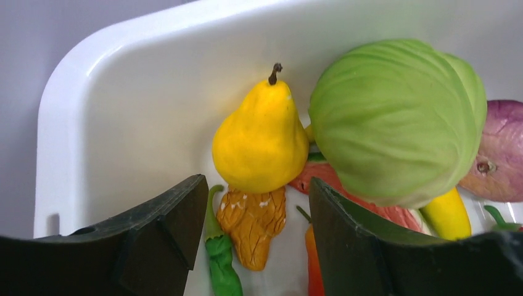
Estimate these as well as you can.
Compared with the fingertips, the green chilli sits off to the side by three centimetres to the left.
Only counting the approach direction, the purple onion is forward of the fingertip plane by three centimetres.
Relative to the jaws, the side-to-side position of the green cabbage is six centimetres to the right.
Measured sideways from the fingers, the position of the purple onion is sixteen centimetres to the right.
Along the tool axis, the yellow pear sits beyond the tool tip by four centimetres.
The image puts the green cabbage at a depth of twelve centimetres.
